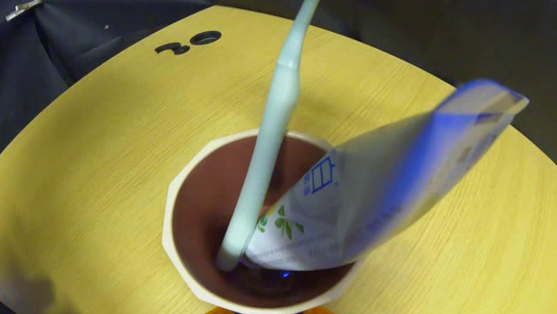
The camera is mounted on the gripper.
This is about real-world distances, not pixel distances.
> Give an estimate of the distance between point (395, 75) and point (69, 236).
approx. 45.8 cm
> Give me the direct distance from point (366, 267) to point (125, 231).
approx. 22.0 cm
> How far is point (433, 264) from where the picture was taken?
approx. 17.9 cm
